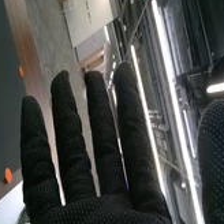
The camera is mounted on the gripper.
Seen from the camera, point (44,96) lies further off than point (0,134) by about 175mm.
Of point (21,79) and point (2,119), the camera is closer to point (2,119).
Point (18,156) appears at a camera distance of 236mm.
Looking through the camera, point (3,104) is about 230mm away.
